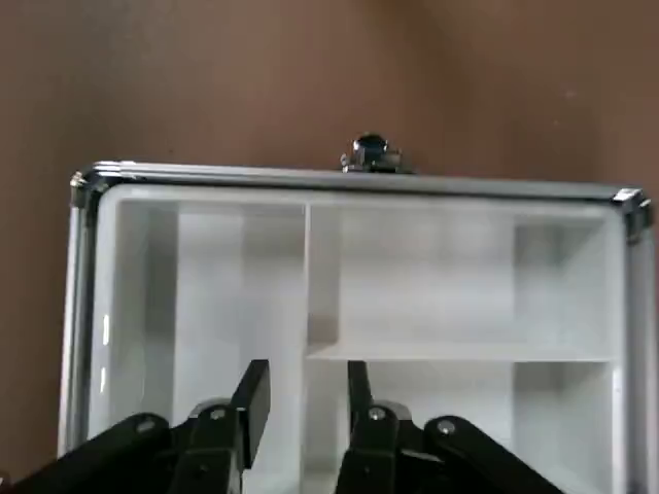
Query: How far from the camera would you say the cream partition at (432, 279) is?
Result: About 8.3 in
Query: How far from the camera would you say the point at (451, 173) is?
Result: About 11.6 in
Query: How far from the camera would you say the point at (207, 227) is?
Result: About 8.2 in
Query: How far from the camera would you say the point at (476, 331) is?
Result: About 8.3 in
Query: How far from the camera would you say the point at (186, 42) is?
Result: About 11.1 in
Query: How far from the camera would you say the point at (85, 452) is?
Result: About 3.6 in
